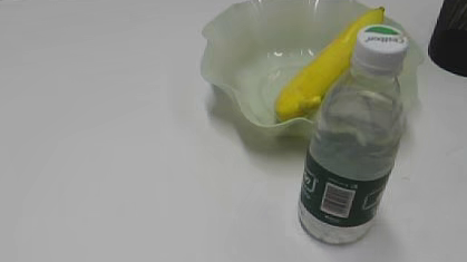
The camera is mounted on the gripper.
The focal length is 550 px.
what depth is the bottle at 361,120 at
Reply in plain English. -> Relative to the camera, the bottle at 361,120 sits at a depth of 0.342 m.
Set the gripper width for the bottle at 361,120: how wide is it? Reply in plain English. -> The width across the bottle at 361,120 works out to 0.053 m.
